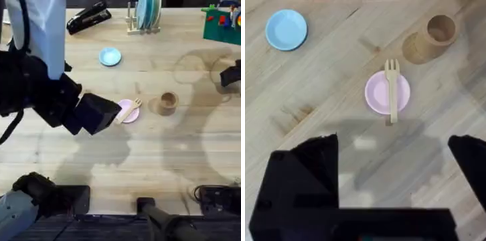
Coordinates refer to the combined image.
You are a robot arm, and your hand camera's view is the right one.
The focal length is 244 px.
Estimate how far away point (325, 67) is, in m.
0.46
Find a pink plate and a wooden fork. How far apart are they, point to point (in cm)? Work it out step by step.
Pink plate: pixel (379, 95), depth ≈ 43.9 cm
Wooden fork: pixel (392, 92), depth ≈ 43.3 cm
Gap across the image ≈ 2.2 cm
Depth gap = 43.9 - 43.3 = 0.6 cm
Total distance = √(gap across the image² + depth gap²) = √(2.2² + 0.6²) = 2.3 cm
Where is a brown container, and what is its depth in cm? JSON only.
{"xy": [436, 33], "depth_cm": 43.3}
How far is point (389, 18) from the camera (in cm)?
45.4
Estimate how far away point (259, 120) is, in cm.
45.6
